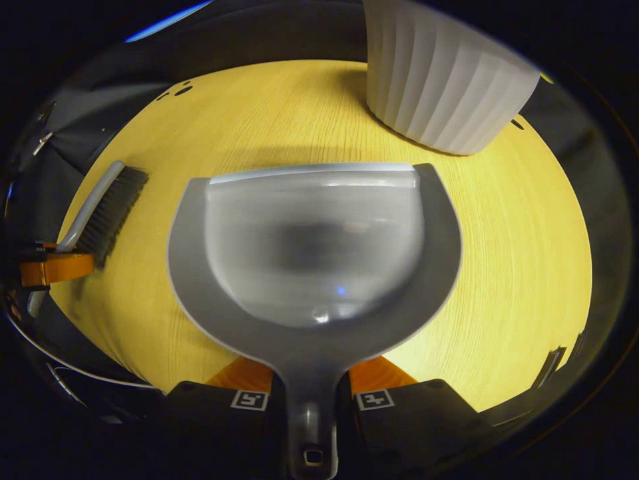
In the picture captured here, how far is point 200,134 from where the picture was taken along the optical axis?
224mm

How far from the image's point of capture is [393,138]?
20.2 cm

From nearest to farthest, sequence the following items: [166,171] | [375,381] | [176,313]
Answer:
[375,381] → [176,313] → [166,171]

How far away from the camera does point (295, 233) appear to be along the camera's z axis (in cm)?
15.5

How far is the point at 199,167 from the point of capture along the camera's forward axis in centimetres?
20.1

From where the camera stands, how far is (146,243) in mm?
171

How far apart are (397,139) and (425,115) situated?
5.3 cm

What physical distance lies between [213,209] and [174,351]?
0.157 meters

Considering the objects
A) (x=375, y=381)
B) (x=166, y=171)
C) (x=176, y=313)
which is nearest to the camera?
(x=375, y=381)

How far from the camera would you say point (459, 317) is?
0.457 feet

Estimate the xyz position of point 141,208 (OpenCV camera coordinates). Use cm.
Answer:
(-21.3, -4.6, 18.7)

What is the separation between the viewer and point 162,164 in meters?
0.212

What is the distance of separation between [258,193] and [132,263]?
0.170 meters

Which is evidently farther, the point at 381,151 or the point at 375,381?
the point at 381,151

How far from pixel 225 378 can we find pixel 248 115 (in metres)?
0.312

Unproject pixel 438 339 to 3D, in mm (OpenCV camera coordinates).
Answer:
(99, 91, 136)

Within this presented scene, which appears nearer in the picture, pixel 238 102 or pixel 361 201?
pixel 361 201

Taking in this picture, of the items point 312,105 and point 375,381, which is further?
point 312,105

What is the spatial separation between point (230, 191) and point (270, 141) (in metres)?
0.090

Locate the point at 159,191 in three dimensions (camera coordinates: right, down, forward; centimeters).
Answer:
(-18.8, -6.7, 19.4)

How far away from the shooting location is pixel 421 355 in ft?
0.439

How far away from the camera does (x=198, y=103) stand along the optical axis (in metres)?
0.248

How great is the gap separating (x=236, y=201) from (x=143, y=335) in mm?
187
